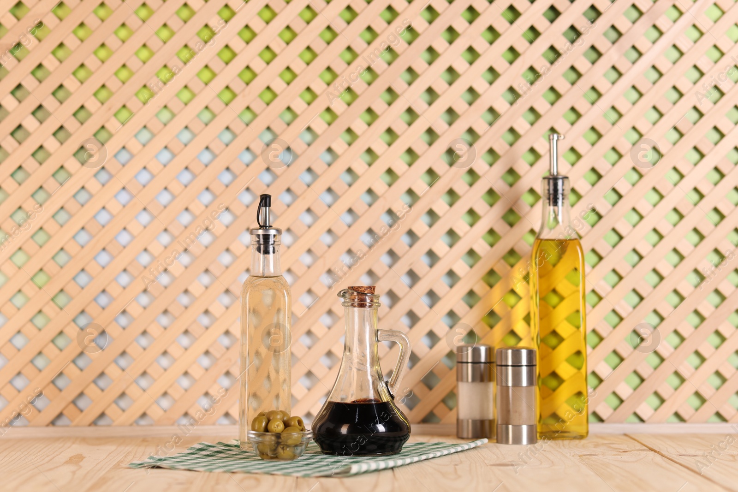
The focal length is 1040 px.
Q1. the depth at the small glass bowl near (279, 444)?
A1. Approx. 94.9 centimeters.

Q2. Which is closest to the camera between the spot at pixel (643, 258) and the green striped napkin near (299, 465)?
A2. The green striped napkin near (299, 465).

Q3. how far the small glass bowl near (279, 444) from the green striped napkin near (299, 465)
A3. Approx. 3.7 centimeters.

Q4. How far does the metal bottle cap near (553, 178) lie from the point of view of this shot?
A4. Approx. 110.6 centimeters.

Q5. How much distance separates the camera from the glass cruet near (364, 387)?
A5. Approx. 98.6 centimeters.

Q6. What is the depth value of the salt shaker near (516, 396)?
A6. Approx. 104.6 centimeters.

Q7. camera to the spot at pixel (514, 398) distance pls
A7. Approx. 104.6 centimeters.

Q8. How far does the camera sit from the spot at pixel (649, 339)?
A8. Approx. 117.0 centimeters.

